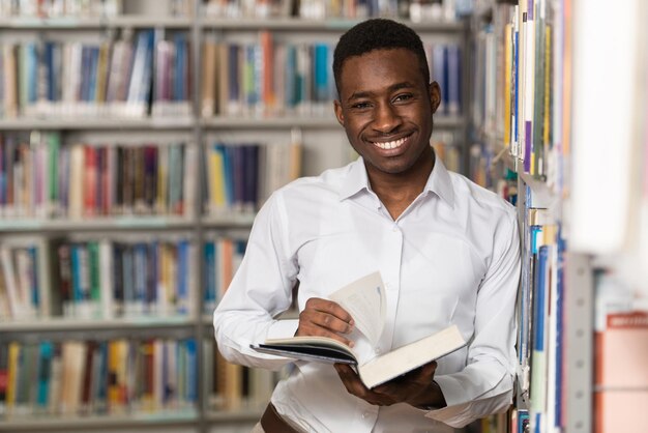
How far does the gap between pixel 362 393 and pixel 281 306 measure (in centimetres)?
42

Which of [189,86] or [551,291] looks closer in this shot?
[551,291]

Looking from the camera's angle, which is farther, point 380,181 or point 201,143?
point 201,143

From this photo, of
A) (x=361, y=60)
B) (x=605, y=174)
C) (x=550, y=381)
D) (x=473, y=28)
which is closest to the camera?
(x=605, y=174)

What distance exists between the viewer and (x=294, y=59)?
11.8ft

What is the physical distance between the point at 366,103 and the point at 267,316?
1.54 ft

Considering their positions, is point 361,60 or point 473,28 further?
point 473,28

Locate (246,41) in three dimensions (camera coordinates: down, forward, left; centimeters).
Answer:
(-70, 383, 31)

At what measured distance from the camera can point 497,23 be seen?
259 centimetres

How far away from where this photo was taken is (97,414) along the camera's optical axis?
3611 mm

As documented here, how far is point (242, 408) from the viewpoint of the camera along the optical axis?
12.0 ft

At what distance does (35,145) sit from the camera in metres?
3.56

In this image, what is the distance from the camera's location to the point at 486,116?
113 inches

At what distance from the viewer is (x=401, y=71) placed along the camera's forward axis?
5.81 ft

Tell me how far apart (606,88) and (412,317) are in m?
0.97

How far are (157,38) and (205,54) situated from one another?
0.61 feet

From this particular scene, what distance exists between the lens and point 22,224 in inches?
137

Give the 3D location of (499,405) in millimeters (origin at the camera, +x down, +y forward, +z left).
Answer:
(347, 1744, -323)

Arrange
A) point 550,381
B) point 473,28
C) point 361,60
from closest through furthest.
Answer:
point 550,381
point 361,60
point 473,28

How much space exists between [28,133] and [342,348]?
2660 millimetres

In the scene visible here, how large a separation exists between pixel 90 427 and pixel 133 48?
151 centimetres

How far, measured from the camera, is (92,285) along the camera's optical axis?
3604 mm

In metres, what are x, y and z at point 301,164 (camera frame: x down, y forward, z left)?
(-0.21, 3.86, 0.09)
